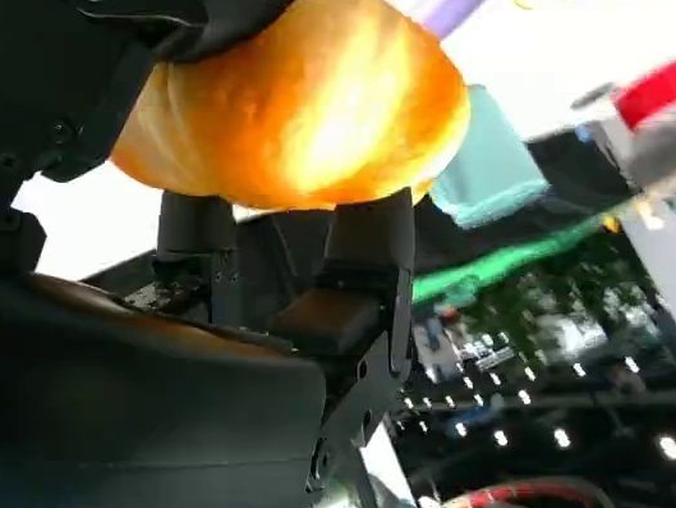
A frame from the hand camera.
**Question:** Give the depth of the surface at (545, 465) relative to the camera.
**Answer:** About 4.32 m.

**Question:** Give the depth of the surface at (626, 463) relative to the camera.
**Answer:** About 3.99 m.

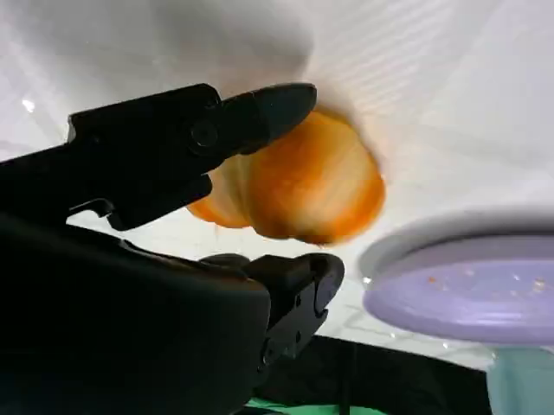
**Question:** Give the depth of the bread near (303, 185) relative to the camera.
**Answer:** About 0.13 m.

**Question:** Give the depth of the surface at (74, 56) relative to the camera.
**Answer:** About 0.15 m.

